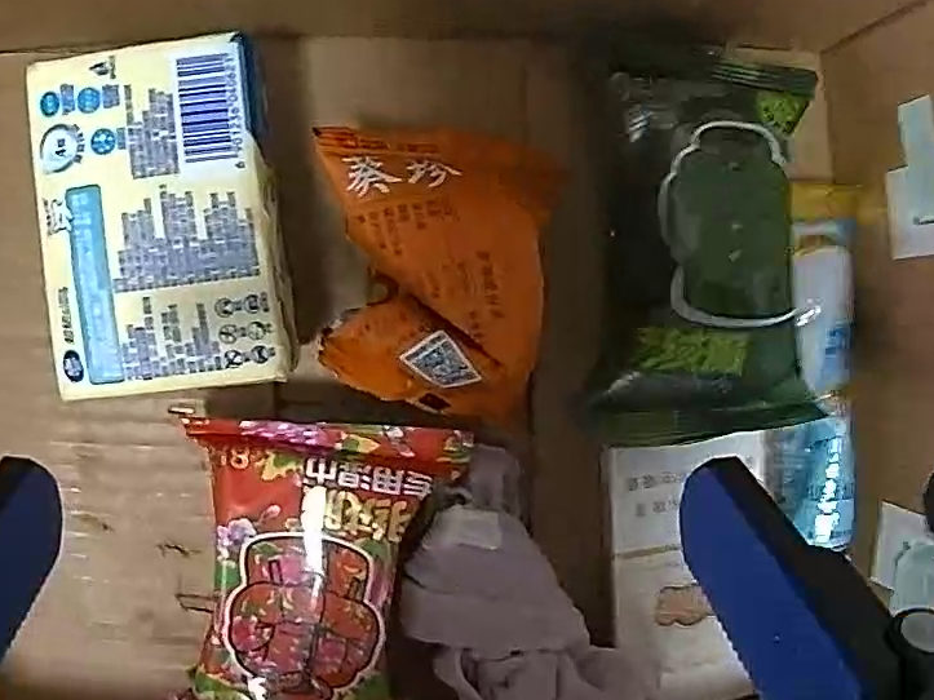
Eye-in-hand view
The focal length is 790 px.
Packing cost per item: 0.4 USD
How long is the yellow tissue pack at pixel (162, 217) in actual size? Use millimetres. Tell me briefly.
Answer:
I'd put the yellow tissue pack at pixel (162, 217) at 91mm.
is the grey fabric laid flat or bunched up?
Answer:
bunched up
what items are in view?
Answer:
yellow box, orange, red and green packets, grey cloth, white packs
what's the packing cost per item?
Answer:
The packing cost is 0.4 USD per item.
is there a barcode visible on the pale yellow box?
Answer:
Yes, there's a barcode on the pale yellow box.
